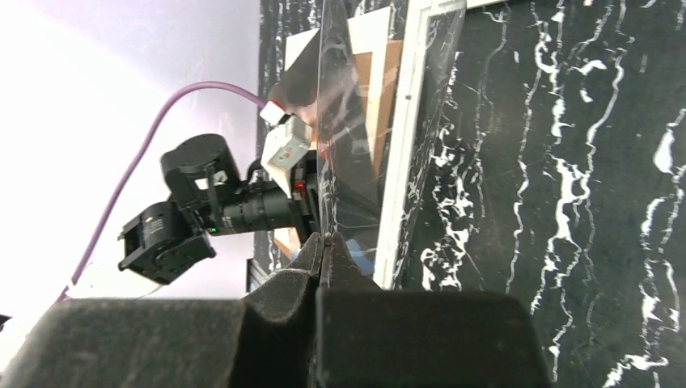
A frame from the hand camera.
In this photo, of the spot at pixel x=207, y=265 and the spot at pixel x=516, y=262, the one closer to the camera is the spot at pixel x=516, y=262.
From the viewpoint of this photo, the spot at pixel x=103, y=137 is 27.4 inches away.
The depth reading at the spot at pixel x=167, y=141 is 29.7 inches.
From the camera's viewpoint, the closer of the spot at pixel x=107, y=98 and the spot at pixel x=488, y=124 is the spot at pixel x=488, y=124.
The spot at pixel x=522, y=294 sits 11.9 inches from the camera.
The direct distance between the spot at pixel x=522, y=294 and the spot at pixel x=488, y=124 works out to 6.1 inches.
